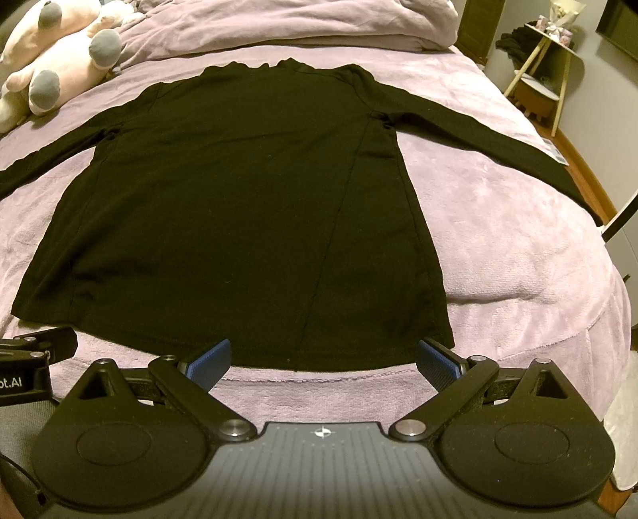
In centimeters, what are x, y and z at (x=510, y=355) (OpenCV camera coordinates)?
(17.6, 8.0, 22.9)

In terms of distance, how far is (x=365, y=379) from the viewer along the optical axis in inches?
8.62

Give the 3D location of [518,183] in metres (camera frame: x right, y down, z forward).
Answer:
(0.269, -0.117, 0.331)

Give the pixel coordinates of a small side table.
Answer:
(564, 78)

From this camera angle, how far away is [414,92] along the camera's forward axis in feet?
1.479

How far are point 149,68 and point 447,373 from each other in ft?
2.796

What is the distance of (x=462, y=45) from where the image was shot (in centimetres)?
229.1

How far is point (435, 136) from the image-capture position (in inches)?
14.53

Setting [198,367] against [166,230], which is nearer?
[198,367]

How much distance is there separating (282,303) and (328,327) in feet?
0.139

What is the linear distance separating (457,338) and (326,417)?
0.423 feet

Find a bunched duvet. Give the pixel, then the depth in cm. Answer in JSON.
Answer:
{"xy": [299, 24], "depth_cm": 54.8}

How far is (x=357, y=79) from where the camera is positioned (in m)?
0.431

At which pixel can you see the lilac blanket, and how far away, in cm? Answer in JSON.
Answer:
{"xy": [518, 239], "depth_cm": 27.2}

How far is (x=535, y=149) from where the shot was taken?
15.61 inches

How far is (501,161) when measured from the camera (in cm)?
35.6

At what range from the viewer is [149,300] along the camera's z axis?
23.2cm

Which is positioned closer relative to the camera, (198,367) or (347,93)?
(198,367)

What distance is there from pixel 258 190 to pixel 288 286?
0.110 metres

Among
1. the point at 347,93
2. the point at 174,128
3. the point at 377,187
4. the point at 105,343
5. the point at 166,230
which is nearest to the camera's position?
the point at 105,343
